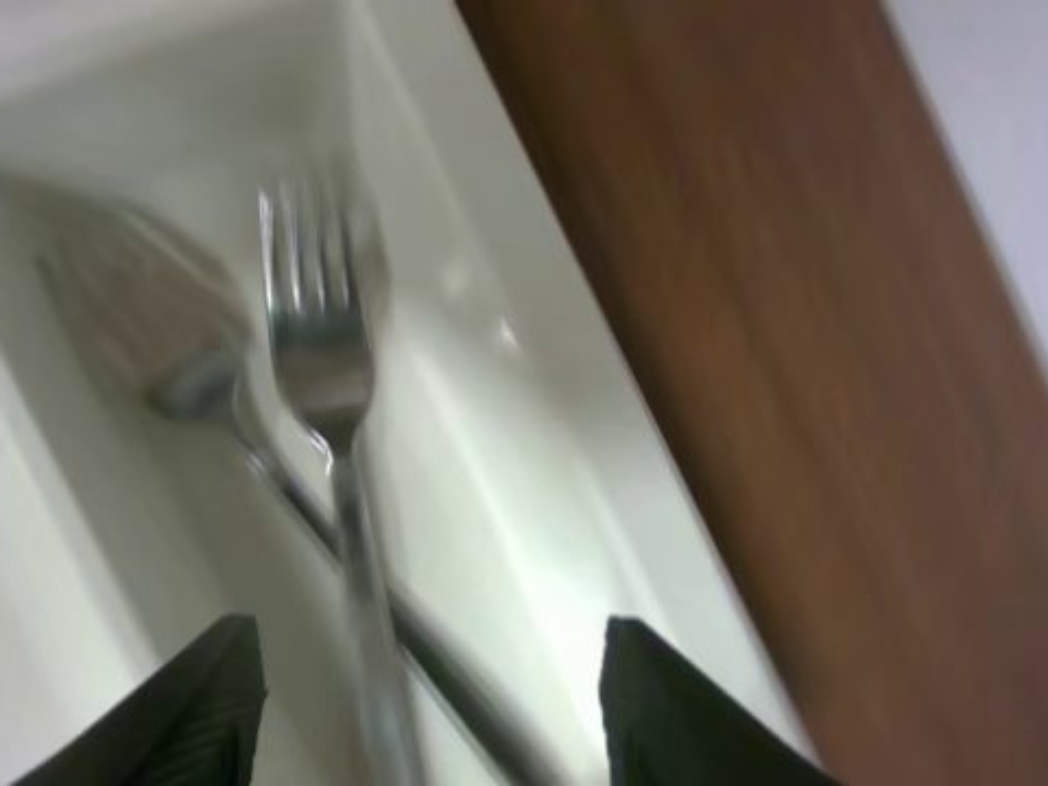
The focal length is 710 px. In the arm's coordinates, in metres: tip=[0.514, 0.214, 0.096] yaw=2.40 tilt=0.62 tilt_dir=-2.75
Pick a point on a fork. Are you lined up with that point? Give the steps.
Fork: at (322, 348)
Spot straight below the gripper: (321, 567)
Error right in the picture ≈ -0.001 m
Error up in the picture ≈ 0.057 m
Picture right, in the arm's axes = (cos(yaw), sin(yaw)) = (cos(2.40), sin(2.40)) = (-0.737, 0.675)
Picture up, in the arm's axes = (-sin(yaw), cos(yaw)) = (-0.675, -0.737)
Move = error right × picture right + error up × picture up = -0.001 × (-0.737, 0.675) + 0.057 × (-0.675, -0.737) = (-0.038, -0.043) m
Target = tip + move = (0.514, 0.214) + (-0.038, -0.043) = (0.476, 0.171) m
Length of the move = √((-0.038)² + (-0.043)²) = 0.057 m
Lined up (within 0.02 m)? 0.057 ≥ 0.02, so no
